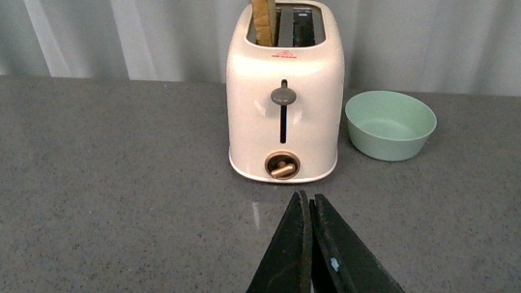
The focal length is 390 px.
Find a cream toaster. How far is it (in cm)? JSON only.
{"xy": [283, 86], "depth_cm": 38.0}
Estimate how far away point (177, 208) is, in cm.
43.9
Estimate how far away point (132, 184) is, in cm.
47.4
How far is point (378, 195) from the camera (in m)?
0.46
